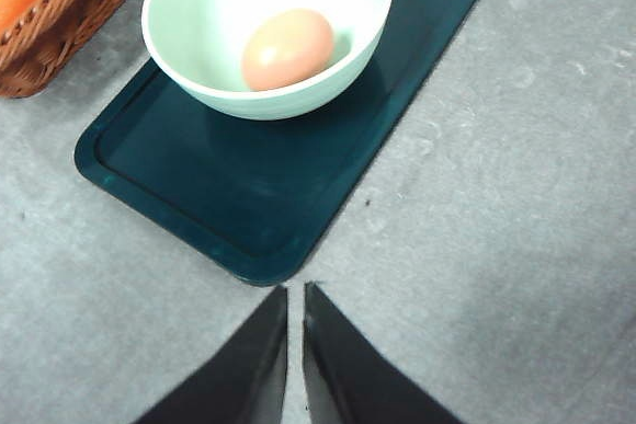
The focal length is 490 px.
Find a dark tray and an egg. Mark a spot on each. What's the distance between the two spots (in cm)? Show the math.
Dark tray: at (249, 191), depth ≈ 27.9 cm
Egg: at (288, 50), depth ≈ 26.7 cm
Offset in the image plane ≈ 7.9 cm
Depth offset = 27.9 - 26.7 = 1.2 cm
Straight-line distance = √(offset in the image plane² + depth offset²) = √(7.9² + 1.2²) = 8.0 cm
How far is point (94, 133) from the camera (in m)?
0.31
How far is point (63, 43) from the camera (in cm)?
33.2
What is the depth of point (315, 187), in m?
0.27
